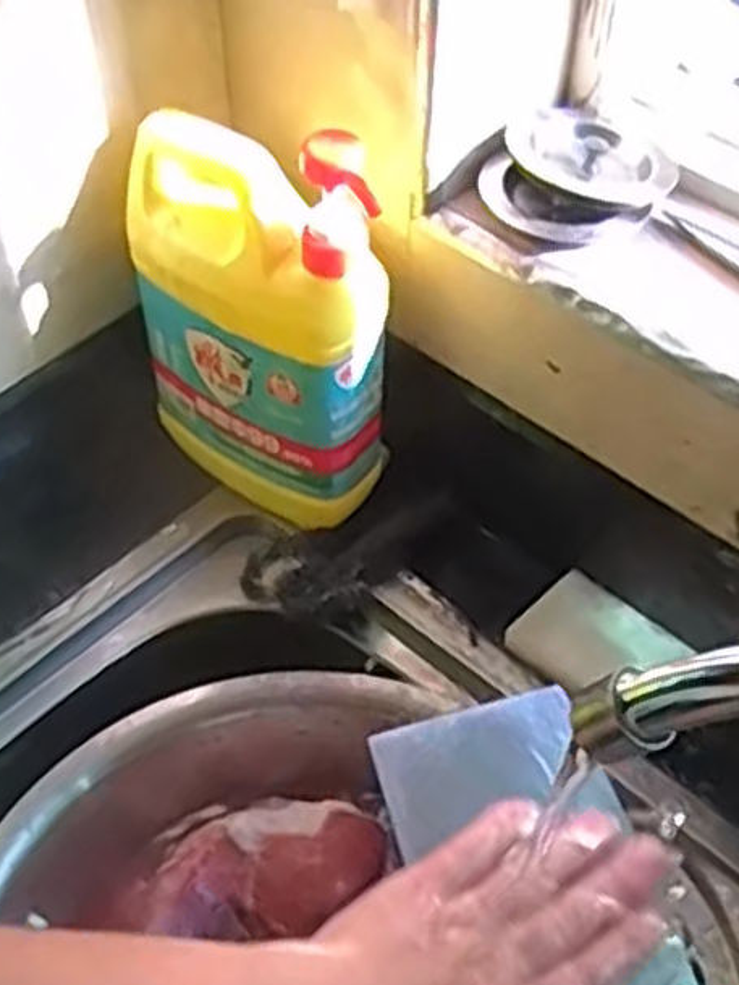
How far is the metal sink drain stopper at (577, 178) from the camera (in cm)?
58.5
